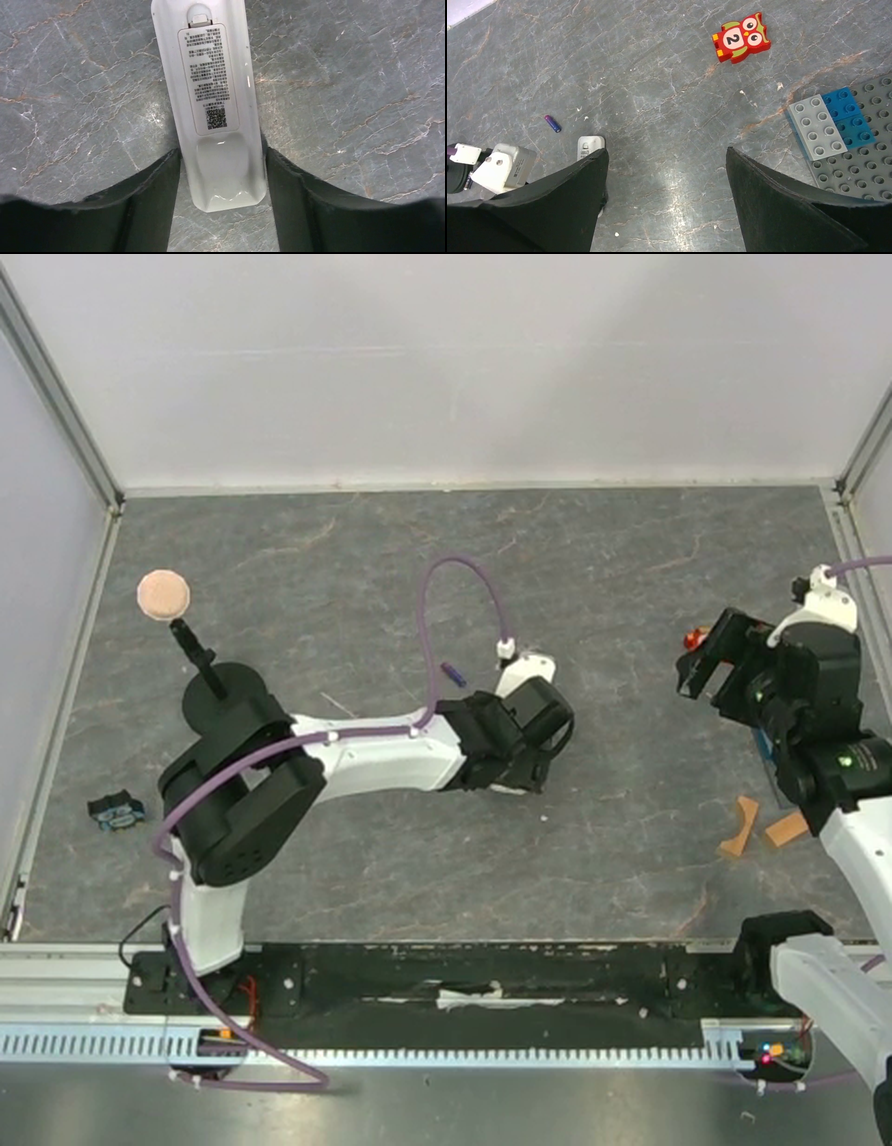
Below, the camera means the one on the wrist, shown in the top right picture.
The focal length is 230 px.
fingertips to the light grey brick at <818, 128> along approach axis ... 6.4 centimeters
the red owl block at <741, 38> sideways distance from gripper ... Right by 9.9 centimeters
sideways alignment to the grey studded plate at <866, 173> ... Right by 21.8 centimeters
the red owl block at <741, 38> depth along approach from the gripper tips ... 20.2 centimeters
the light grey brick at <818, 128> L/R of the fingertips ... Right
